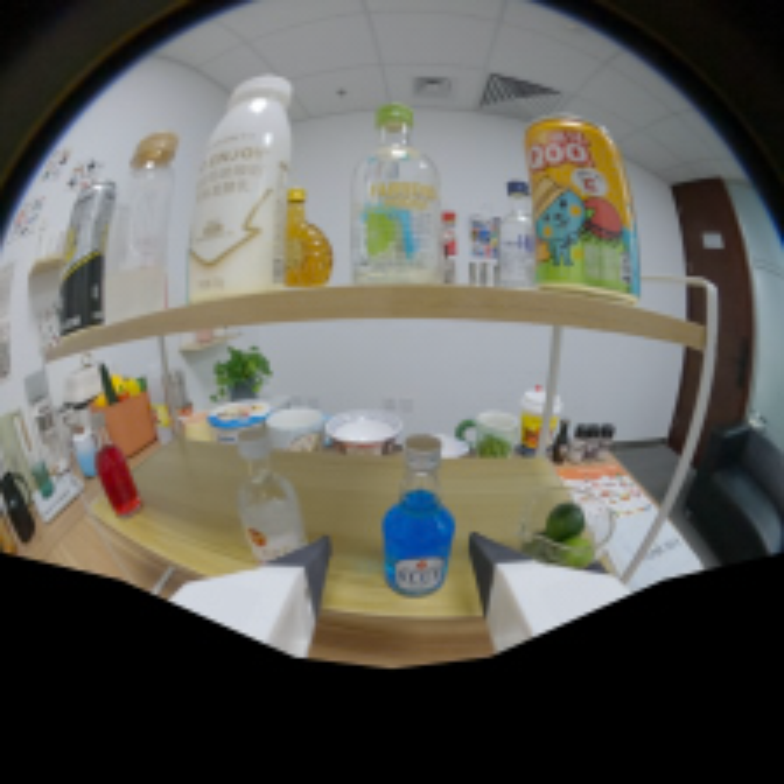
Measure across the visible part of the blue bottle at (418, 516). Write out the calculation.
Physical span ≈ 3.5 cm
Endpoints: (386, 516), (453, 516)
Apparent span = 453 - 386 = 67 px
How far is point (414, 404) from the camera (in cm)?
206.4
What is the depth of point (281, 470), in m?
0.29
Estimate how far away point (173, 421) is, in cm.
34.5
